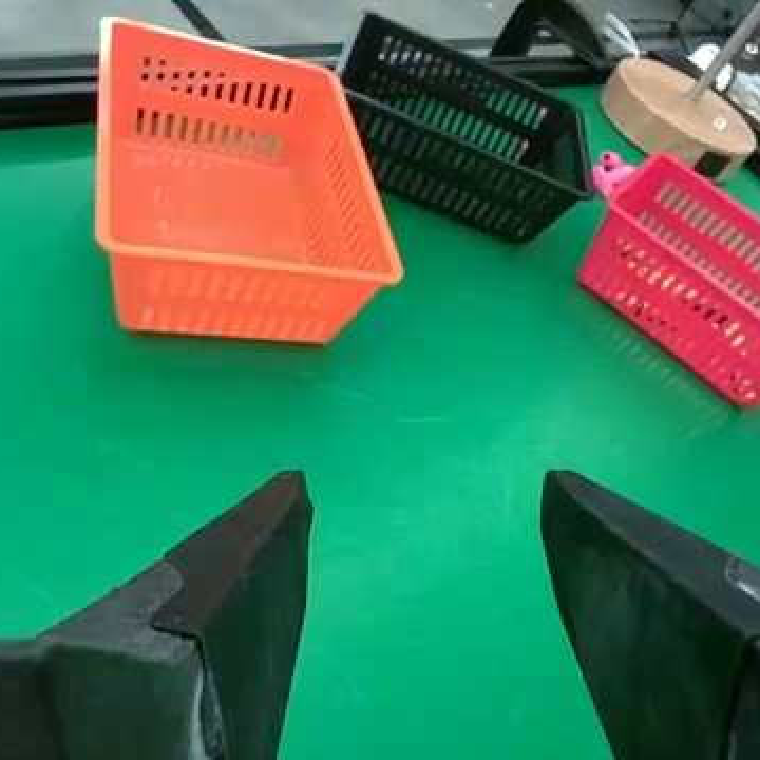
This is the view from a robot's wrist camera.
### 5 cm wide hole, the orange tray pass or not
no

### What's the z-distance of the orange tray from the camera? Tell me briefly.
From the lens, the orange tray is about 35.3 cm away.

